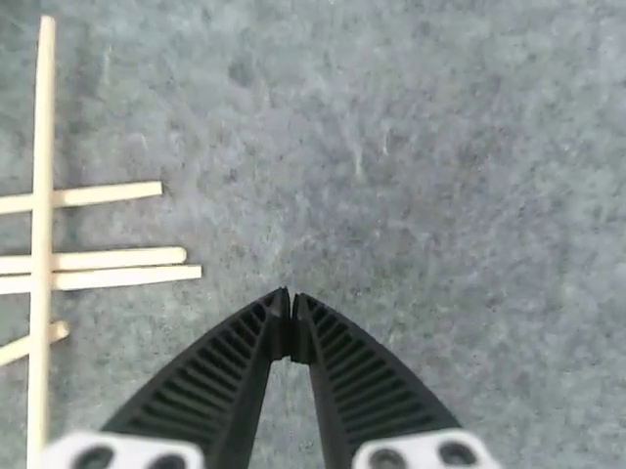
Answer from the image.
(1) distance the spot at pixel (256,100) and the spot at pixel (467,73)
[millimetres]
Solution: 79 millimetres
(2) Does the spot at pixel (218,338) or the spot at pixel (256,100) sit farther from the camera?
Solution: the spot at pixel (256,100)
(3) Estimate depth: the spot at pixel (170,417). [millimetres]
Solution: 83 millimetres
(4) Looking at this photo, what's the depth of the spot at pixel (467,73)? [millimetres]
Solution: 165 millimetres
(5) What depth does the camera see the spot at pixel (107,42) at? [millimetres]
Solution: 162 millimetres
(6) Looking at this photo, what's the depth of the spot at pixel (111,117)? [millimetres]
Solution: 160 millimetres
